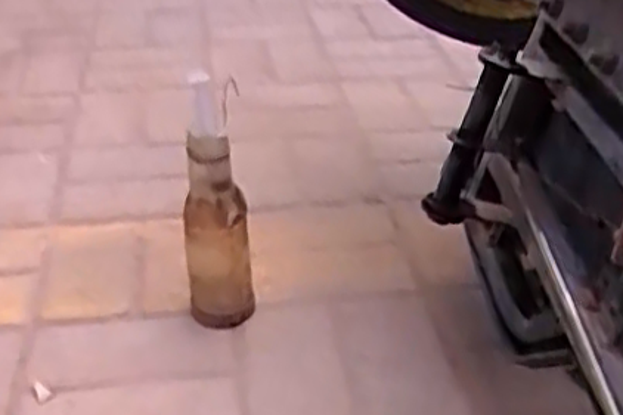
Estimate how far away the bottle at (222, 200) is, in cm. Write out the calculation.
Opposite edges: (203, 70), (222, 328)
True span ≈ 22.3 cm
Span in the image = √((222 − 203)² + (328 − 70)²) = 259 px
Focal length ≈ 890 px
Distance from the camera = focal length × true span ÷ span in the image = 890 × 22.3 ÷ 259 = 76.6 cm
